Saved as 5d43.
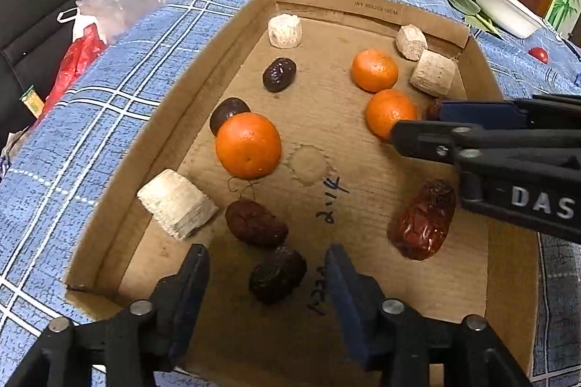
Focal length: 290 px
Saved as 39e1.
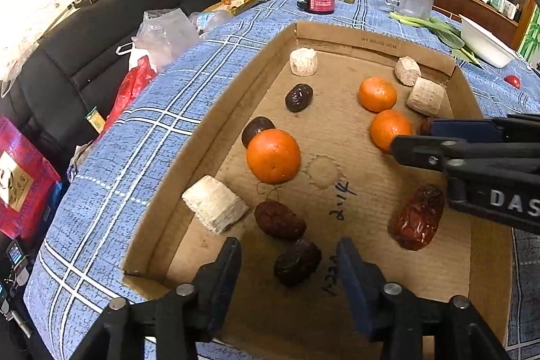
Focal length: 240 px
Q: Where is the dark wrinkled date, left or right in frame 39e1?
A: Right
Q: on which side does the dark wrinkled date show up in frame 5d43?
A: Right
